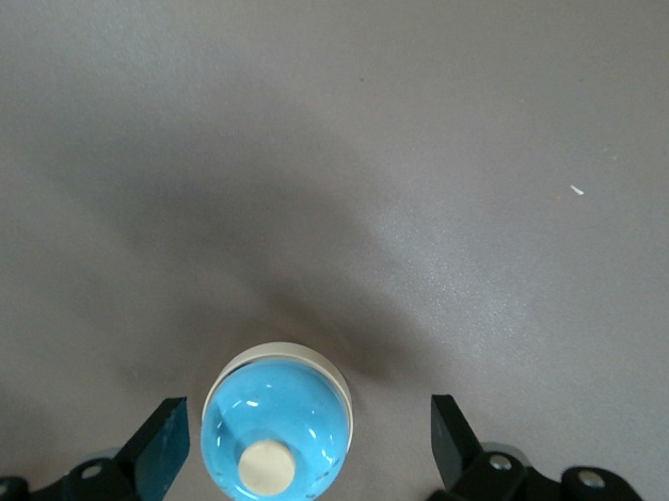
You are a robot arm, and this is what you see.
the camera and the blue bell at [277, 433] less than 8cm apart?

No.

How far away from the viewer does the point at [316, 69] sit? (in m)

0.173m.

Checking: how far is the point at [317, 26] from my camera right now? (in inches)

6.7in.

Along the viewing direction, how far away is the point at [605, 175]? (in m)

0.174m.

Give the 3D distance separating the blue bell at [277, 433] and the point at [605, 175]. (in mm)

169mm.

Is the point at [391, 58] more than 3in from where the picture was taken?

Yes.

